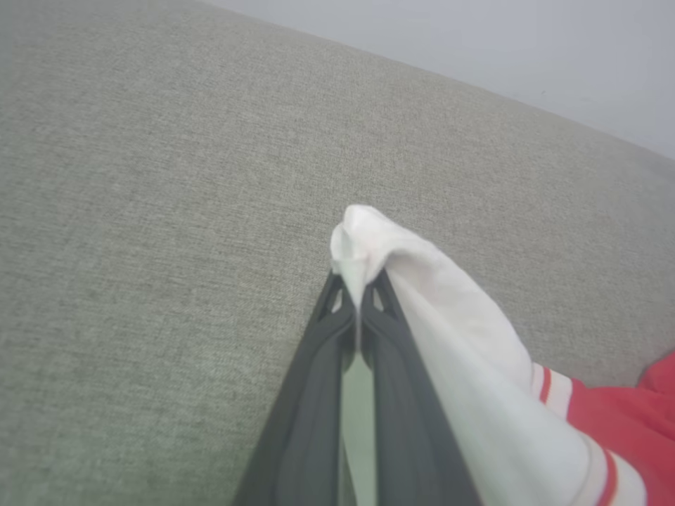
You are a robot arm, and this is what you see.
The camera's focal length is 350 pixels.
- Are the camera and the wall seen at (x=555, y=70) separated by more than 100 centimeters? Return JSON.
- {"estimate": false}
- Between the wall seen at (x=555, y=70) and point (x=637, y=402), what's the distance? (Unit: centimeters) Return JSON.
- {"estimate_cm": 52.5}
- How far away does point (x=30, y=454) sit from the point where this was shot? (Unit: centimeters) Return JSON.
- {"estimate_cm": 11.3}
